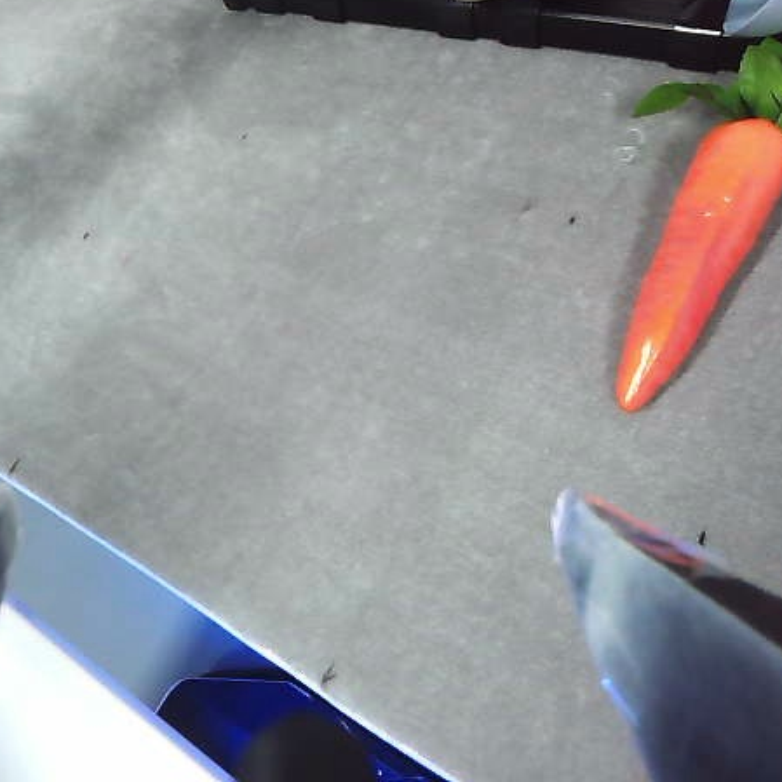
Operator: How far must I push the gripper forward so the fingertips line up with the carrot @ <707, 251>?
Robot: 21.1 cm
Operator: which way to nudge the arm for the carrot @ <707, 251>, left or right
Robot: Right
